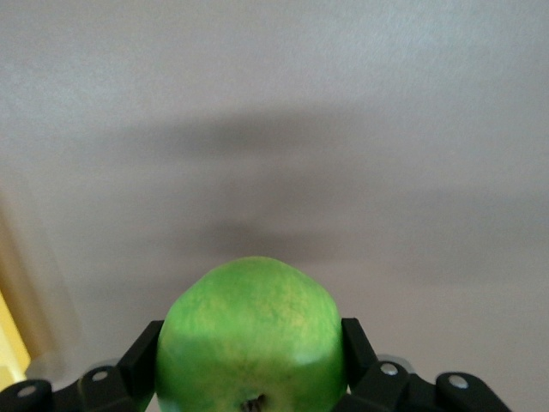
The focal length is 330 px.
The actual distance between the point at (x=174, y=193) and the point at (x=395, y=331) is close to 231 mm.
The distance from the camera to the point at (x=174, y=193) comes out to 286 mm.
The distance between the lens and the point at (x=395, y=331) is 298 mm.
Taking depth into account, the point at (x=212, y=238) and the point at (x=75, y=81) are 169 mm apart.
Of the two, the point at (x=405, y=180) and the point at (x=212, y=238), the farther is the point at (x=212, y=238).
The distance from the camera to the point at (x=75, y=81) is 266 mm.
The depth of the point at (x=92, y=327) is 358 mm.
